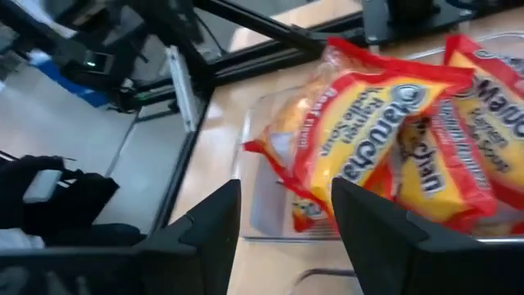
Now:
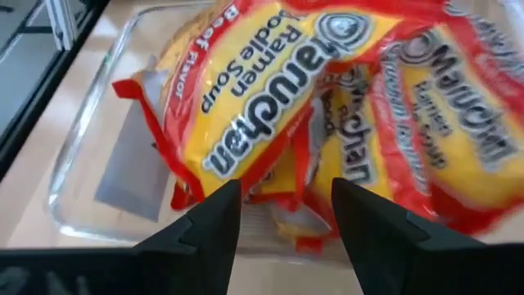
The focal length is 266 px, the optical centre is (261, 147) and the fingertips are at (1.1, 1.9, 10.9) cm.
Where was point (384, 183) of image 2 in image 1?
[451, 187]
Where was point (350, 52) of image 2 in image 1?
[416, 109]
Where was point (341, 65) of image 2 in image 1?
[412, 118]
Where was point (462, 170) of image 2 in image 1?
[521, 169]
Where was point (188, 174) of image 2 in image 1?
[313, 198]
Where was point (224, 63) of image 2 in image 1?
[334, 124]
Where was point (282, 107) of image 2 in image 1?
[379, 147]
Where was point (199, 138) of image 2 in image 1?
[321, 173]
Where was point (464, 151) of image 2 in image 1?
[521, 155]
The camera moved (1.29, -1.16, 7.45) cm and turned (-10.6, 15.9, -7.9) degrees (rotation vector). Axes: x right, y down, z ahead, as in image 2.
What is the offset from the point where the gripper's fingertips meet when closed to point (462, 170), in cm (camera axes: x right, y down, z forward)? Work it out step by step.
In image 1: (521, 169)
Lens distortion: small
Corrected for the turn = (521, 169) rotated by (10.6, -15.9, 7.9) degrees = (403, 144)
Shift in x = 403 − 462 = -59 px
Pixels from centre = 403 − 261 = 142 px
Depth = (focal length × move right − pixels from centre × move ahead) / shift = (266 × 1.29 − 142 × 7.45) / (-59) = (343.14 − 1057.9) / (-59) = -714.76 / (-59) = 12.1 cm
Right of the camera = (x − centre x) × depth / focal length = (462 − 261) × 12.1 / 266 = 9.1 cm
Down from the camera = (y − centre y) × depth / focal length = (170 − 147) × 12.1 / 266 = 1.0 cm
From the fingertips = (right, down, depth) − fingertips = (9.1, 1.0, 12.1) − (1.1, 1.9, 10.9) = (8.0, -0.9, 1.2) cm
If I closed now, would that point be between the fingertips? no
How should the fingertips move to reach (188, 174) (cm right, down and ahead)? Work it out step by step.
In image 1: (313, 198)
Lens distortion: small
Corrected for the turn = (313, 198) rotated by (10.6, -15.9, 7.9) degrees = (234, 149)
Shift in x = 234 − 188 = 46 px
Pixels from centre = 234 − 261 = -27 px
Depth = (focal length × move right − pixels from centre × move ahead) / shift = (266 × 1.29 − (-27) × 7.45) / 46 = (343.14 − (-201.15)) / 46 = 544.29 / 46 = 11.8 cm
Right of the camera = (x − centre x) × depth / focal length = (188 − 261) × 11.8 / 266 = -3.2 cm
Down from the camera = (y − centre y) × depth / focal length = (174 − 147) × 11.8 / 266 = 1.2 cm
From the fingertips = (right, down, depth) − fingertips = (-3.2, 1.2, 11.8) − (1.1, 1.9, 10.9) = (-4.3, -0.7, 0.9) cm
If I closed now, would that point be between the fingertips? maybe
